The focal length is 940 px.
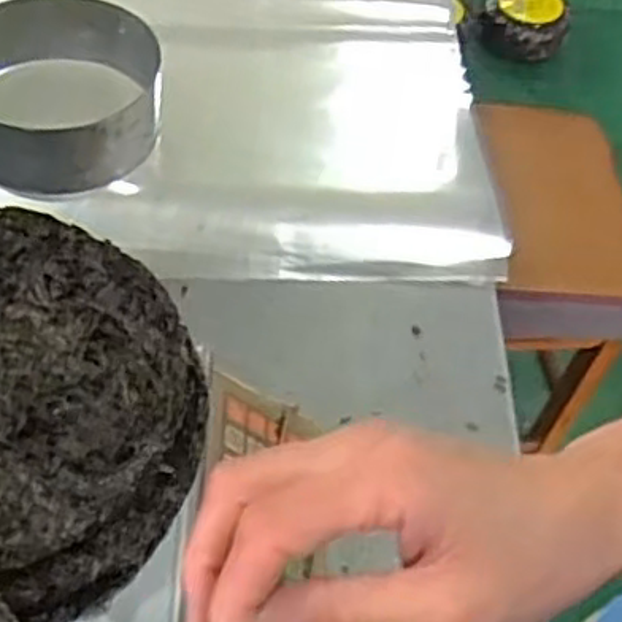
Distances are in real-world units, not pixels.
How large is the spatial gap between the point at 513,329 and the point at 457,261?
0.591ft

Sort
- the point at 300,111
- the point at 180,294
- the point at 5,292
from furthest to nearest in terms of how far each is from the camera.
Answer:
the point at 300,111 > the point at 180,294 > the point at 5,292

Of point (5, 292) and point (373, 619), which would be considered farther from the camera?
point (5, 292)

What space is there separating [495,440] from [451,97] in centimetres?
33.5

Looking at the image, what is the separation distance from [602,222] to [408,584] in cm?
80.0

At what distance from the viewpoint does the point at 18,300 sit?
0.440 metres

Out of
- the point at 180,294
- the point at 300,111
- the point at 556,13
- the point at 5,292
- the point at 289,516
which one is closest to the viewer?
the point at 289,516

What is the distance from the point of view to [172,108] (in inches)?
33.19

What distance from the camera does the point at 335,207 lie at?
0.845 meters

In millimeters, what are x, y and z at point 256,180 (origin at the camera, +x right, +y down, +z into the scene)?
(-49, -117, 835)

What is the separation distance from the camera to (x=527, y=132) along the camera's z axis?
1052mm

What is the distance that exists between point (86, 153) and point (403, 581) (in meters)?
0.565

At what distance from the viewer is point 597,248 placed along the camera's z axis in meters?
0.993

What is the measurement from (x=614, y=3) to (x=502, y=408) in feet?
4.164

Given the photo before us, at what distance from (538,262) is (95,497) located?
26.76 inches

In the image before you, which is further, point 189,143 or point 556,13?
point 556,13

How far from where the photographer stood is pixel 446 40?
36.57 inches

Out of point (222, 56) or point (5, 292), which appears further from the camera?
point (222, 56)

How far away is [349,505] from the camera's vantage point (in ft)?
0.899

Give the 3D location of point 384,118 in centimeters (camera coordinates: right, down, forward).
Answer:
(6.8, -17.9, 87.2)

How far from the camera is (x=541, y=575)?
0.951ft

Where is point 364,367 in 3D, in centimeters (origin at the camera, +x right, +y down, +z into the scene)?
(4.2, 4.5, 77.0)

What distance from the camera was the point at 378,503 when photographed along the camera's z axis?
10.78 inches
